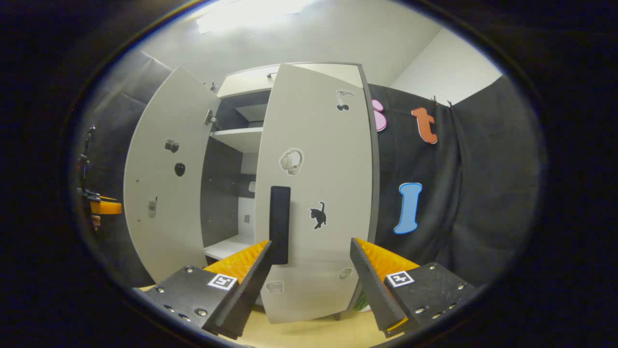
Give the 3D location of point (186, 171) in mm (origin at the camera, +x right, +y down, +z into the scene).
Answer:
(-358, -20, 344)

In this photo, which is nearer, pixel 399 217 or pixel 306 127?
pixel 306 127

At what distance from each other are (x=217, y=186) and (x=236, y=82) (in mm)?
463

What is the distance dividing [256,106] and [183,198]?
18.64 inches

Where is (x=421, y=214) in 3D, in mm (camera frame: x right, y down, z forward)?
(650, 244, 706)

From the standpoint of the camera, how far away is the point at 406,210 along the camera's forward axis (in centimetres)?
71.5

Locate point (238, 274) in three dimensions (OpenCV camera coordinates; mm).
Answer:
(-49, 75, 78)

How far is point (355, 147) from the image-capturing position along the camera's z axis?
1.152ft

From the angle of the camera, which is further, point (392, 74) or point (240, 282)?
point (392, 74)

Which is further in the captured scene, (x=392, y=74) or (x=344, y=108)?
(x=392, y=74)

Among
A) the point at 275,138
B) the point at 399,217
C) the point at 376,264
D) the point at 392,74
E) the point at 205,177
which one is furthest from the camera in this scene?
the point at 392,74

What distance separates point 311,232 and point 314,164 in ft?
0.523

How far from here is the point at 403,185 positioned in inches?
28.59

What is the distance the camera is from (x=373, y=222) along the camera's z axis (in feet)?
1.127

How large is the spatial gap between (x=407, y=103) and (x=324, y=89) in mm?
804

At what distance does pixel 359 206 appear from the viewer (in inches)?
13.43

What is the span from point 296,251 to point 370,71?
2588mm

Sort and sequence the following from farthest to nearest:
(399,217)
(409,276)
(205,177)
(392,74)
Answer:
(392,74) → (399,217) → (205,177) → (409,276)

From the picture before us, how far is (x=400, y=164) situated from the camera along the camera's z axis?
0.735m

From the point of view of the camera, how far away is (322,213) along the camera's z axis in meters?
0.313

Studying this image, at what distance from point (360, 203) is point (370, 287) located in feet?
0.918

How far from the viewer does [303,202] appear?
0.302 metres

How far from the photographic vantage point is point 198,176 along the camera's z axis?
0.401 metres
